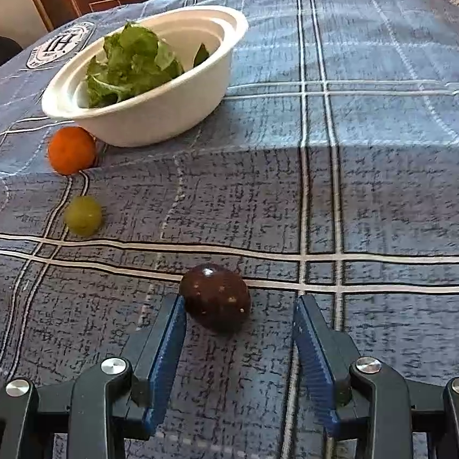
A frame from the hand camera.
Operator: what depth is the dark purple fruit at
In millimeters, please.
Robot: About 121 mm.
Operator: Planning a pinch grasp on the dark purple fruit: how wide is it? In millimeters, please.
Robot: Roughly 29 mm.
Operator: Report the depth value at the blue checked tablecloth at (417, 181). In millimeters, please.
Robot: Roughly 150 mm from the viewpoint.
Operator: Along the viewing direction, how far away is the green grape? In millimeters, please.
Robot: Around 170 mm.
